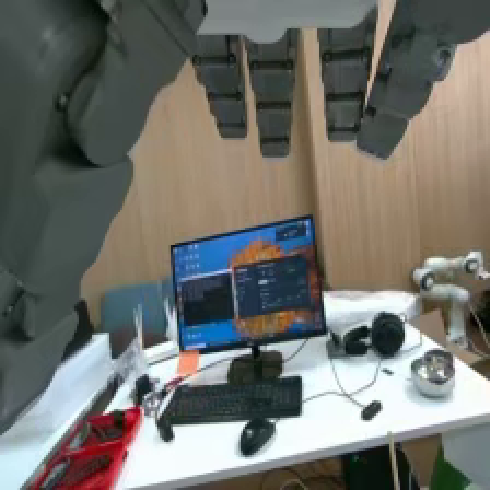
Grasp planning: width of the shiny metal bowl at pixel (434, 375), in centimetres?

10.5 centimetres wide.

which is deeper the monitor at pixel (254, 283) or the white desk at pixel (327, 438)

My answer is the monitor.

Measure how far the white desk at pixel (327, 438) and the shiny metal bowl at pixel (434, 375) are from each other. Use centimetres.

Roughly 33.0 centimetres.

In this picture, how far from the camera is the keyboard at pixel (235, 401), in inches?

Close to 37.1 inches.

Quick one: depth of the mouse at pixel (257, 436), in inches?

30.0 inches.

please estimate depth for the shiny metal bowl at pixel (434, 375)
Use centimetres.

I'd say 81.0 centimetres.

